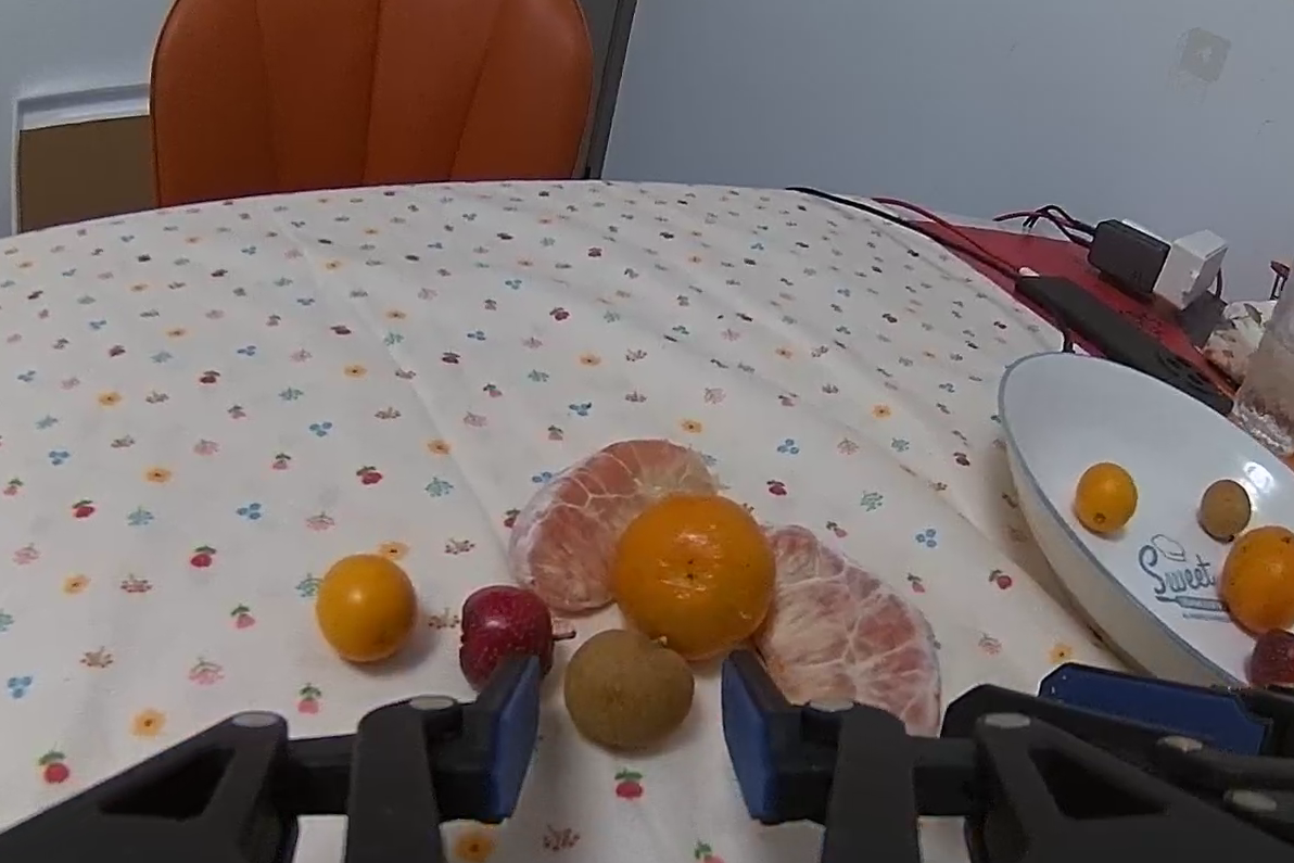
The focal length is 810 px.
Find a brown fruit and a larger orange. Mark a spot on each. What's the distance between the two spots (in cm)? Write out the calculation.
Brown fruit: at (630, 690), depth: about 16.5 cm
Larger orange: at (696, 568), depth: about 18.2 cm
Difference in the image plane: about 2.8 cm
Depth difference = 18.2 - 16.5 = 1.7 cm
Straight-line distance = sqrt(difference in the image plane^2 + depth difference^2) = sqrt(2.8^2 + 1.7^2) = 3.3 cm
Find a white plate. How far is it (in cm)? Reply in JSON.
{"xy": [1106, 416], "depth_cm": 30.9}
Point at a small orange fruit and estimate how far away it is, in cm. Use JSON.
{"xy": [364, 607], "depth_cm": 16.9}
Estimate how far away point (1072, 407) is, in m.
0.302
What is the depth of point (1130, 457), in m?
0.306
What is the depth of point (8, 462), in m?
0.196
